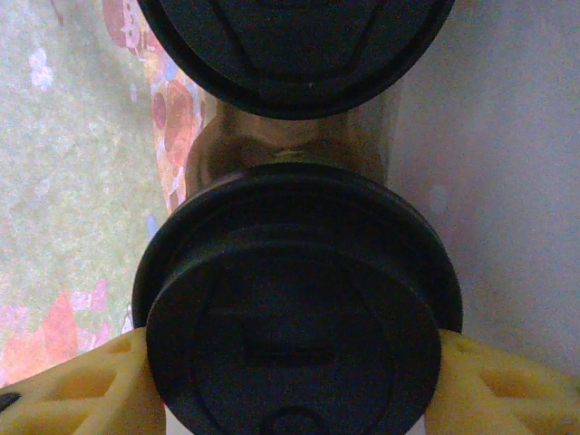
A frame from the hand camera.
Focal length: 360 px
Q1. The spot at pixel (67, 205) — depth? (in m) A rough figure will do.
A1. 0.10 m

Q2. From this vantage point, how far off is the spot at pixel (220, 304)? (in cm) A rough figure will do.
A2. 7 cm

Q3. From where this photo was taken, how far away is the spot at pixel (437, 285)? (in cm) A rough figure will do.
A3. 9 cm

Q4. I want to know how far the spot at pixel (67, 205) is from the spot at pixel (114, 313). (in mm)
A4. 41 mm

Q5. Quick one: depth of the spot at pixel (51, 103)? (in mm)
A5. 88 mm

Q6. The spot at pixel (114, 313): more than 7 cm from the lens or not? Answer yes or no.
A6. Yes

